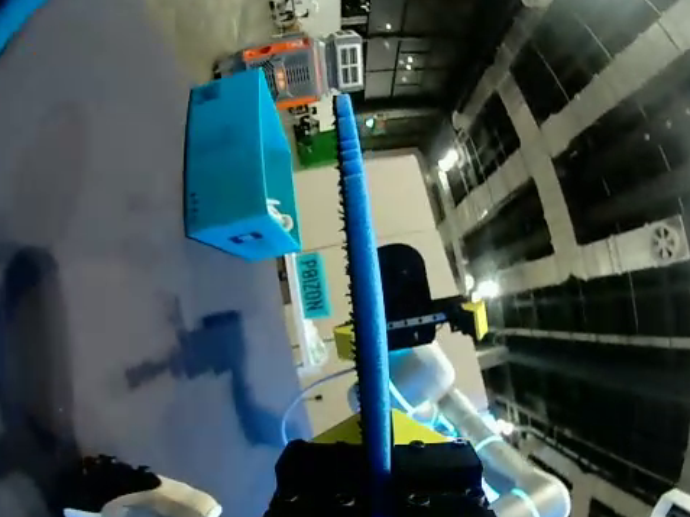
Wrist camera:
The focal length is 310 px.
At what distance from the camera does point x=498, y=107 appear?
5.57 meters
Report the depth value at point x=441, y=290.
2.41 meters
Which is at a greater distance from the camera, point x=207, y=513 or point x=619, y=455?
Point x=619, y=455
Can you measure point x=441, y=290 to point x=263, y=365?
1.99 meters
